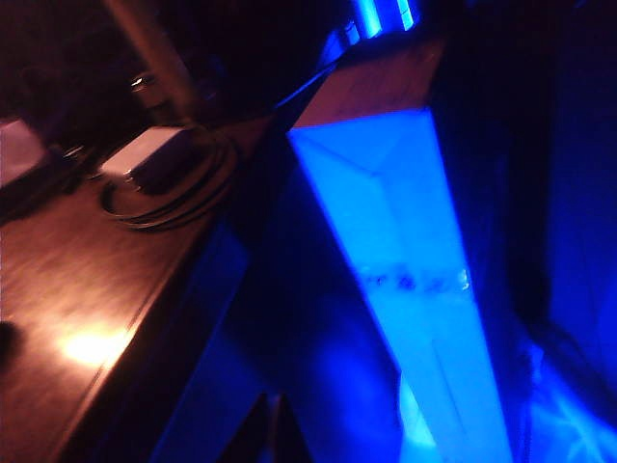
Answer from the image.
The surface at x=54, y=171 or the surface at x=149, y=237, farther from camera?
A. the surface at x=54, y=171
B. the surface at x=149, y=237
A

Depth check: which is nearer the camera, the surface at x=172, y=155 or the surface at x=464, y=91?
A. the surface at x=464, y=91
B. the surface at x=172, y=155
A

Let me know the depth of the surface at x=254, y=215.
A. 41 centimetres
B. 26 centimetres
A

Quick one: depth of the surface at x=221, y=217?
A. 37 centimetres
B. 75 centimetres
A

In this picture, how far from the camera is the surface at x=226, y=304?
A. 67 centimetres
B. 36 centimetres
B

